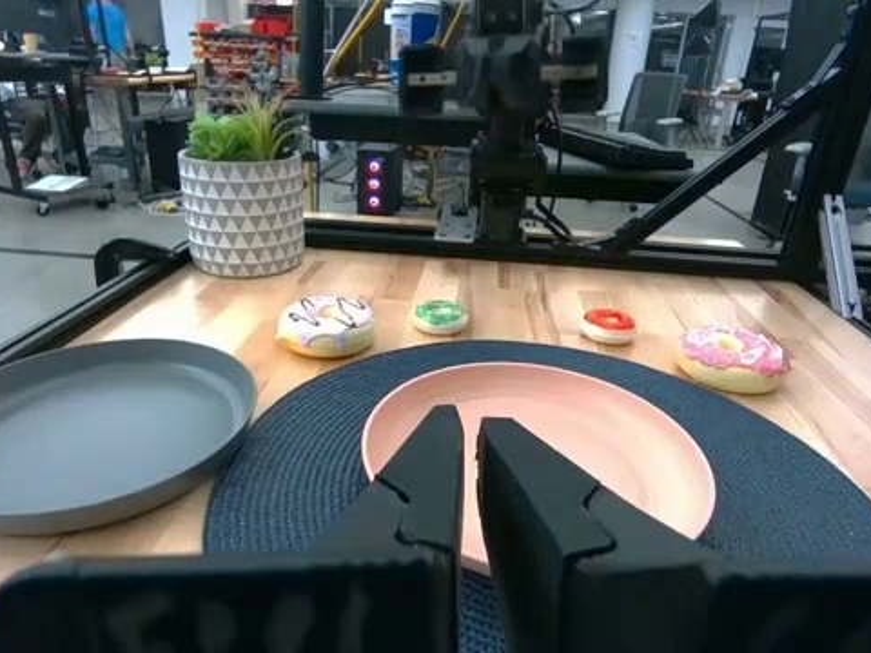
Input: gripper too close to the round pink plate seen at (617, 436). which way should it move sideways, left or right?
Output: Left.
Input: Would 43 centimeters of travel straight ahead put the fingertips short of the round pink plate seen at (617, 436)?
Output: No.
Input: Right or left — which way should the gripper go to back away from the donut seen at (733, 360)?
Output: Left.
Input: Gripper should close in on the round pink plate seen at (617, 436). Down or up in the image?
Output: Down.
